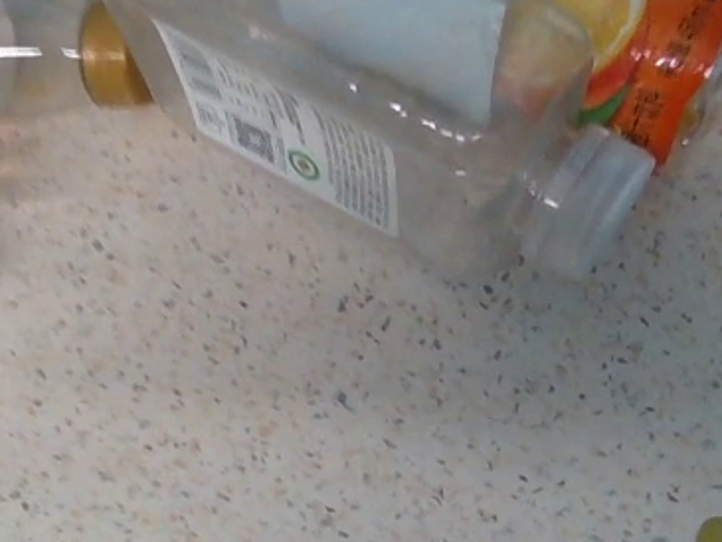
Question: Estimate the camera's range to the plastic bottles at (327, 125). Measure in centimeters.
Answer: Roughly 21.6 centimeters from the viewpoint.

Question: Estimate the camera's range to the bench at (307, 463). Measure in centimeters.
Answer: Roughly 24.2 centimeters from the viewpoint.

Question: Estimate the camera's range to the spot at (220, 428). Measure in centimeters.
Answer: Roughly 25.1 centimeters from the viewpoint.

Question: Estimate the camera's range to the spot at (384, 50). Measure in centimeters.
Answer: Roughly 20.3 centimeters from the viewpoint.

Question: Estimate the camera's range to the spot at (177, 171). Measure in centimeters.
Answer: Roughly 29.2 centimeters from the viewpoint.

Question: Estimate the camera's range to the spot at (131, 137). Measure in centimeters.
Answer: Roughly 30.1 centimeters from the viewpoint.

